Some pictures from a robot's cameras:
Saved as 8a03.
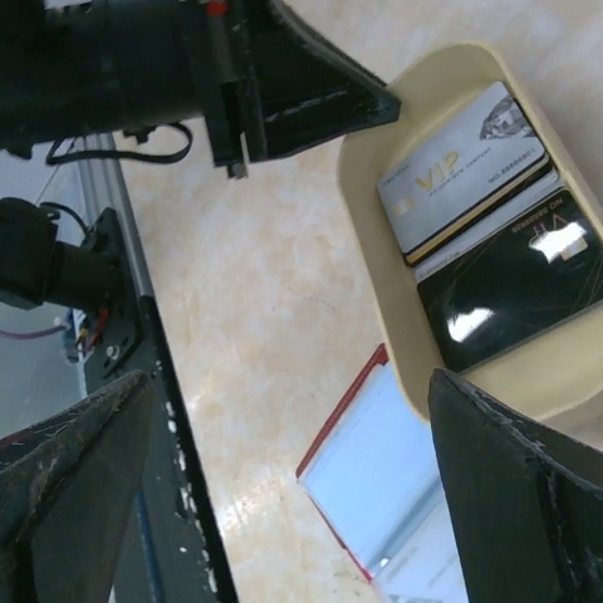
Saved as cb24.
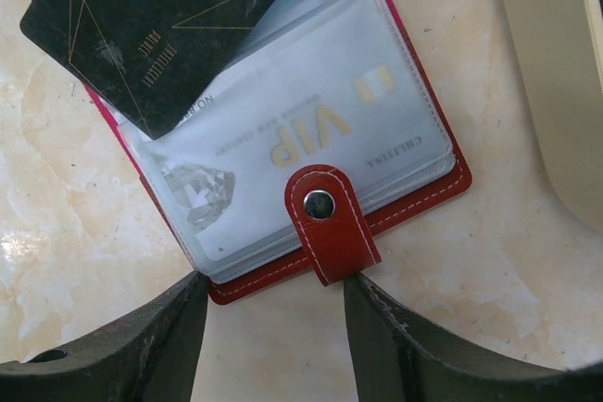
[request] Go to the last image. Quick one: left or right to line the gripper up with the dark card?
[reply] left
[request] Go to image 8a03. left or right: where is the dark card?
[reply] right
